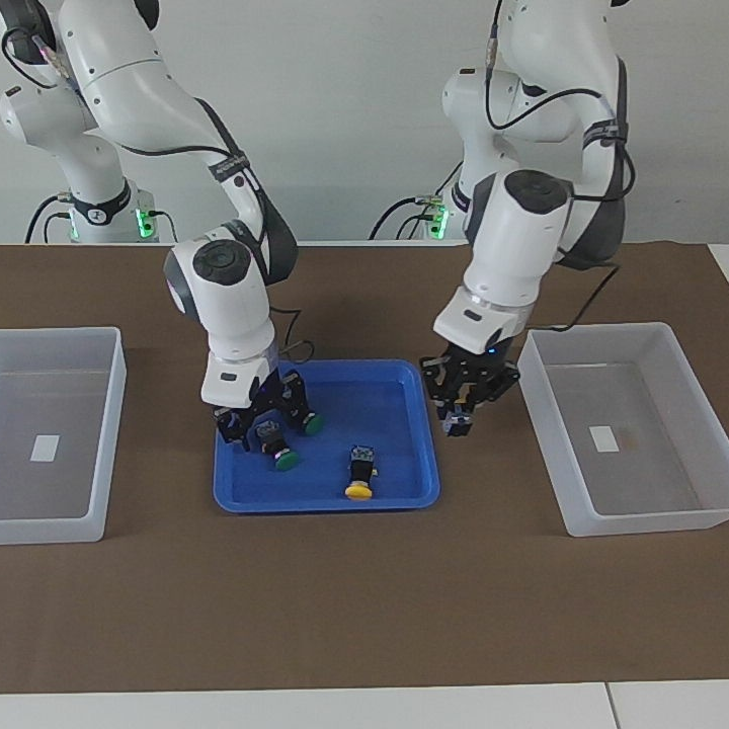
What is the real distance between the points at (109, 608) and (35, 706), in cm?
13.6
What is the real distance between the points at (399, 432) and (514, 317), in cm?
36.8
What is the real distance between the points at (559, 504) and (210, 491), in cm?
51.9
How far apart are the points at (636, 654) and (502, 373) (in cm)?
45.6
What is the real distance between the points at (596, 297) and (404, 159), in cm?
86.0
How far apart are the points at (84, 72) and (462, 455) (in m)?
0.75
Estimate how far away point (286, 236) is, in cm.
81.5
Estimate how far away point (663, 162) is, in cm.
188.1
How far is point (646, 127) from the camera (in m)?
1.78
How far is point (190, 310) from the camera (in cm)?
78.5
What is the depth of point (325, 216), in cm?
200.9
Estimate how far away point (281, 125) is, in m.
1.73
